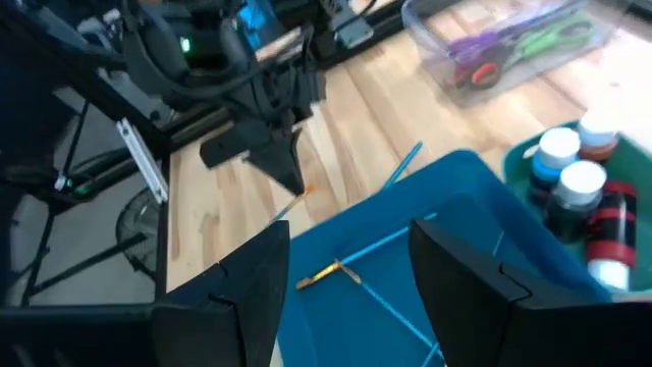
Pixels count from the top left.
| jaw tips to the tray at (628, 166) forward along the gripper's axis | 7.4 in |
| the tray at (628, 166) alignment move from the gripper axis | right: 10.4 in, down: 1.4 in |
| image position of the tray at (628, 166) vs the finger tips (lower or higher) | higher |
